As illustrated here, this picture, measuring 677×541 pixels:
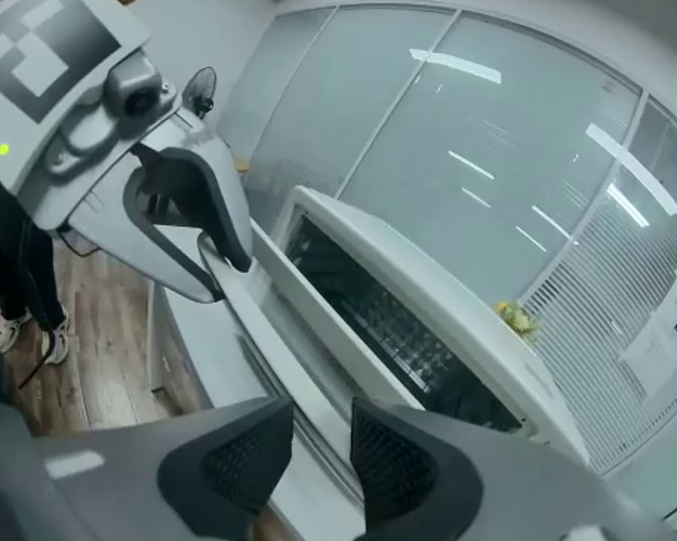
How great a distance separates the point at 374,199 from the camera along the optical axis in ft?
3.976

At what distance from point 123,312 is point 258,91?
89.12 inches

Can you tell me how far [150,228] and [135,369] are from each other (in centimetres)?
111.7

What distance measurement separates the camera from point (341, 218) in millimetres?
234

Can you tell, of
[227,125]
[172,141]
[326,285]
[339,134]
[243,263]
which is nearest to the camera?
[172,141]

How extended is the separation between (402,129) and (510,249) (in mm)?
813

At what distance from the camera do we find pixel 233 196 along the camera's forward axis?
13.7 cm

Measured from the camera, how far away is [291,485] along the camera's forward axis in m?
0.205

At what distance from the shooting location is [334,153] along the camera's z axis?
135.4 cm

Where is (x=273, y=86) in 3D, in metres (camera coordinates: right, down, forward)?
(-0.568, -1.710, 1.717)

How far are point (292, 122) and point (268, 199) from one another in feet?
2.092

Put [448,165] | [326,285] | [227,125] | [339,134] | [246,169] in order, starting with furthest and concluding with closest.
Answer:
[227,125]
[246,169]
[339,134]
[448,165]
[326,285]

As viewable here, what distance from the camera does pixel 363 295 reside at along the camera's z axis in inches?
19.15

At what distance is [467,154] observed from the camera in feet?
3.058

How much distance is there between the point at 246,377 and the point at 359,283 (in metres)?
0.296

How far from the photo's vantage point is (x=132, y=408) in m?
0.595

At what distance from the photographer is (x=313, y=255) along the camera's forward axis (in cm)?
33.7

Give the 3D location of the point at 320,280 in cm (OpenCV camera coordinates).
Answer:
(-3.2, 1.9, 40.6)

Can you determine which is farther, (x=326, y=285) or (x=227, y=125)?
(x=227, y=125)

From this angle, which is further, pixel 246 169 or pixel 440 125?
pixel 246 169

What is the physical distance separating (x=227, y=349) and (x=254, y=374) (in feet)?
0.202

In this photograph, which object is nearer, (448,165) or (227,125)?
(448,165)

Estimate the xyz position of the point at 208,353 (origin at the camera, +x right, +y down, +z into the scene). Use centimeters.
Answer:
(-20.2, 12.7, 29.9)
